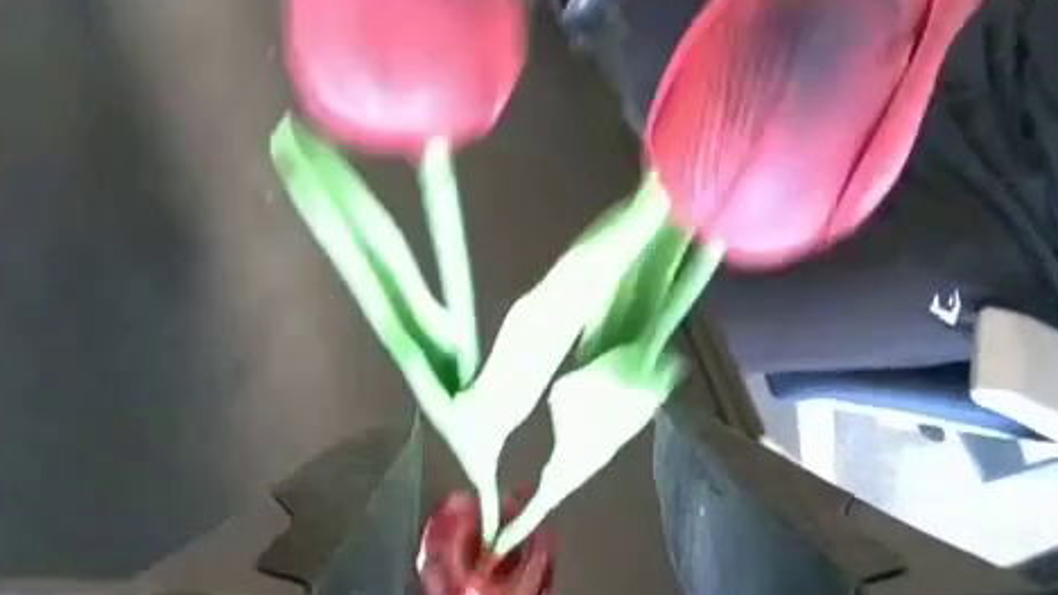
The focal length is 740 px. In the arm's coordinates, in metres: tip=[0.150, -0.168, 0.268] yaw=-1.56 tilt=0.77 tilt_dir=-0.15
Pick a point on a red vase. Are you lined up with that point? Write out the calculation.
Red vase: at (487, 591)
Spot straight below the gripper: (441, 550)
Gap right in the picture: about 0.016 m
Gap up in the picture: about -0.013 m
Picture right, in the arm's axes = (cos(yaw), sin(yaw)) = (cos(-1.56), sin(-1.56)) = (0.011, -1.000)
Picture up, in the arm's axes = (-sin(yaw), cos(yaw)) = (1.000, 0.011)
Move = gap right * picture right + gap up * picture up = 0.016 * (0.011, -1.000) + (-0.013) * (1.000, 0.011) = (-0.013, -0.016) m
Goal = tip + move = (0.150, -0.168) + (-0.013, -0.016) = (0.137, -0.184) m
Distance to move = sqrt((-0.013)^2 + (-0.016)^2) = 0.021 m
Lined up (within 0.02 m)? 0.021 >= 0.02, so no
